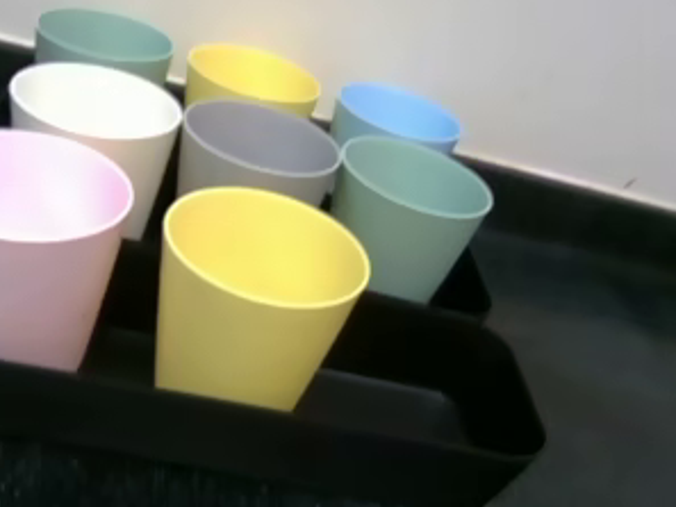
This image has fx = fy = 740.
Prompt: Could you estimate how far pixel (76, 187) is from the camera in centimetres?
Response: Depth: 29.7 cm.

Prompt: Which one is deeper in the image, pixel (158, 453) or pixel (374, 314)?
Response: Looks like pixel (374, 314).

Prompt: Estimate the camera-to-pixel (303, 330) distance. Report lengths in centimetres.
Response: 26.9 cm or so.

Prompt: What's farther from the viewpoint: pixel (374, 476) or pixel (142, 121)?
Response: That's pixel (142, 121).

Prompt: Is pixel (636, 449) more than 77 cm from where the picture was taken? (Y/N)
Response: N.

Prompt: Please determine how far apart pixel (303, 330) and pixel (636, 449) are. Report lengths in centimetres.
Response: I'd say 25.1 cm.

